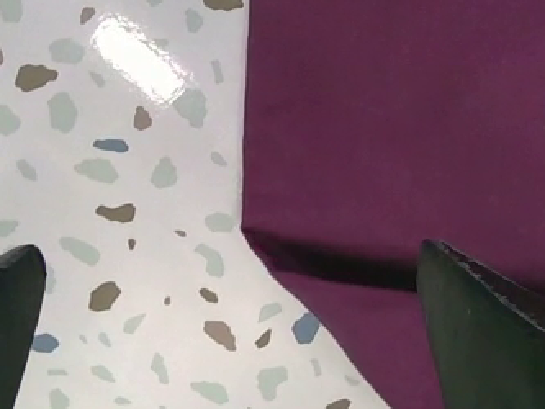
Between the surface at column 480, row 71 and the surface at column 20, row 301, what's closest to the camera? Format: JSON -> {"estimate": "surface at column 20, row 301"}
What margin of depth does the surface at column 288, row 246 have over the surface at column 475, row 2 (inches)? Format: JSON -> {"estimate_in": 1.8}
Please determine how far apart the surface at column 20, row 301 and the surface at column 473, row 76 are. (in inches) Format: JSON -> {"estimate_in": 8.0}
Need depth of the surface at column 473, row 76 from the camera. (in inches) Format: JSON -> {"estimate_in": 10.5}
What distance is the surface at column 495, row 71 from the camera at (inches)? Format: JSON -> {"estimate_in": 10.4}
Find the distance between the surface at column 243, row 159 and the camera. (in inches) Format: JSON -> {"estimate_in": 11.3}
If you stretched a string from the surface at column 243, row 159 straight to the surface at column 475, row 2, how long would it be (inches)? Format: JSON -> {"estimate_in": 4.7}
